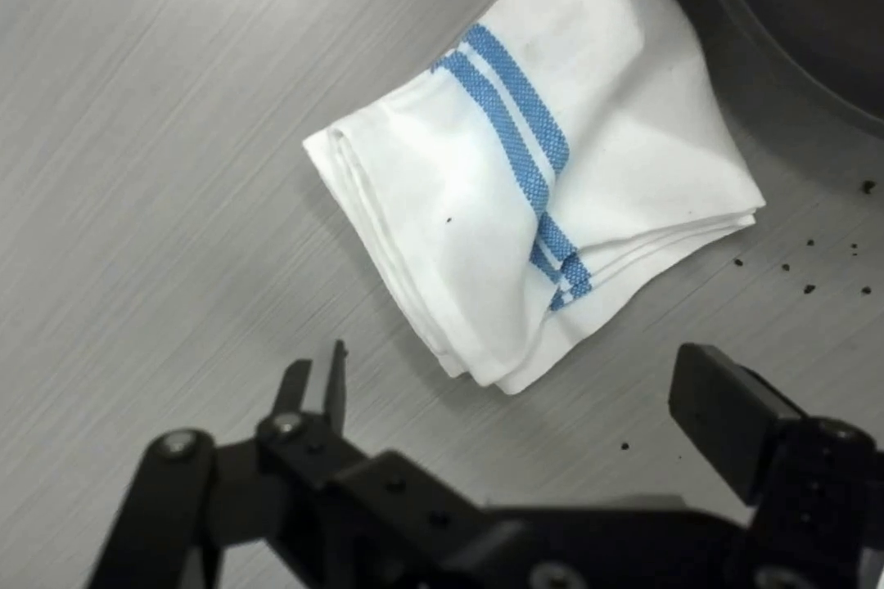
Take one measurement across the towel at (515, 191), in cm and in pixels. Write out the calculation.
True size ≈ 16.4 cm
Endpoints: (386, 284), (702, 57)
Size in the image = √((702 − 386)² + (284 − 57)²) = 389 px
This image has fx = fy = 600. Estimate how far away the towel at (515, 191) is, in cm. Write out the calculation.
Distance from the camera = focal length × true size ÷ size in the image = 600 × 16.4 ÷ 389 = 25.3 cm
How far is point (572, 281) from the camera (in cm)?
28.4
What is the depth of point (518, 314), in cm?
28.2
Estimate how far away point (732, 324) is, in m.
0.31
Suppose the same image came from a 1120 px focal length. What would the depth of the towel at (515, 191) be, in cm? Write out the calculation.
Distance from the camera = focal length × true size ÷ size in the image = 1120 × 16.4 ÷ 389 = 47.2 cm
